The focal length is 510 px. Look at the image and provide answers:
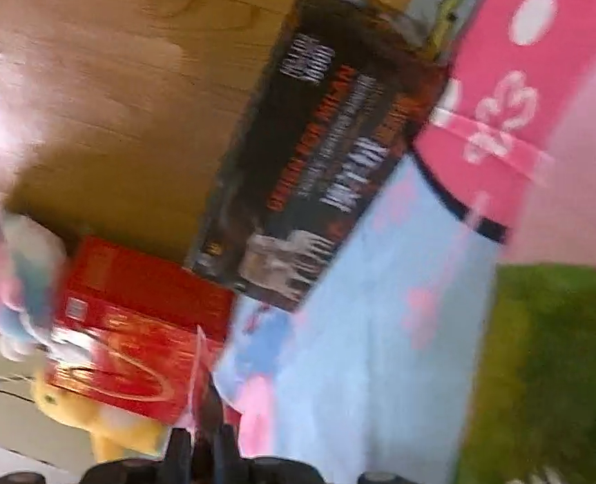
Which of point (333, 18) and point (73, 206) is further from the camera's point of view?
point (73, 206)

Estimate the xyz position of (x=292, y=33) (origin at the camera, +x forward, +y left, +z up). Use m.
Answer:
(0.243, -0.001, 0.104)

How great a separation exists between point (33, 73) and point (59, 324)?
289 millimetres

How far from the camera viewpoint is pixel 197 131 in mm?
522

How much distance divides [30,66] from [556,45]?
1.565 ft

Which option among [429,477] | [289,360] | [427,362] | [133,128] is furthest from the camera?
[133,128]

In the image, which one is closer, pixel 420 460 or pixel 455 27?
pixel 420 460

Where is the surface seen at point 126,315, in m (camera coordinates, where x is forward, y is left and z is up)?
(0.548, 0.192, -0.081)

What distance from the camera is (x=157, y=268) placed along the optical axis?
60.6cm

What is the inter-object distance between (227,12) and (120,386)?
18.56 inches

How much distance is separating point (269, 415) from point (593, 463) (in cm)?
26.2

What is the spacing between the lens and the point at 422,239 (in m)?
0.229

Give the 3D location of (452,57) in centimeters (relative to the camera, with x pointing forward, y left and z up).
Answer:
(25.9, -8.6, 10.0)

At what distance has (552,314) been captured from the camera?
0.408ft

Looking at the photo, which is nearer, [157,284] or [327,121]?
[327,121]

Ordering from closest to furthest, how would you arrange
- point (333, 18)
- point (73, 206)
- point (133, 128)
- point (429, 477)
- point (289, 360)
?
point (429, 477)
point (333, 18)
point (289, 360)
point (133, 128)
point (73, 206)

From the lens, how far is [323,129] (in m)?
0.276

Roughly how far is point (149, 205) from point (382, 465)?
469mm

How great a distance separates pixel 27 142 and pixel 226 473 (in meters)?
0.547

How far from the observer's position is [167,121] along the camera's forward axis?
20.19 inches

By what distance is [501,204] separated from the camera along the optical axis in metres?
0.178

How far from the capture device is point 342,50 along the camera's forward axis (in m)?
0.247

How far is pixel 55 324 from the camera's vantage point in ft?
1.795
